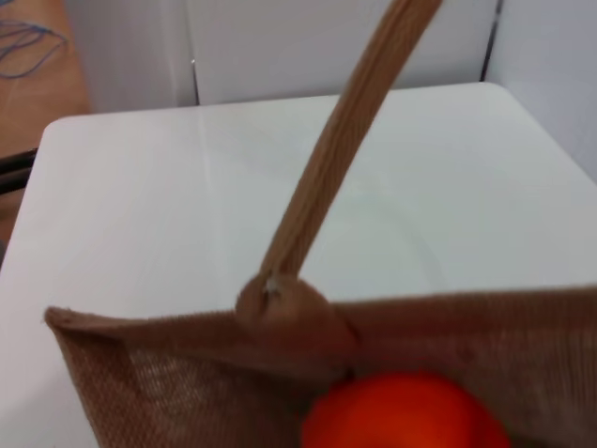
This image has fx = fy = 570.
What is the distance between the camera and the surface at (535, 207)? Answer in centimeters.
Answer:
58.4
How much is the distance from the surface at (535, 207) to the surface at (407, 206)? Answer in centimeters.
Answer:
13.0
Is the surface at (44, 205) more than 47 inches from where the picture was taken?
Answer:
No
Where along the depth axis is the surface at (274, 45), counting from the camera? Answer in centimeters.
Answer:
74.1
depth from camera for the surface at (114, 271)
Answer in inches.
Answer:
20.3
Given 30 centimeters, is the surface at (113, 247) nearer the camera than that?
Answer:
No
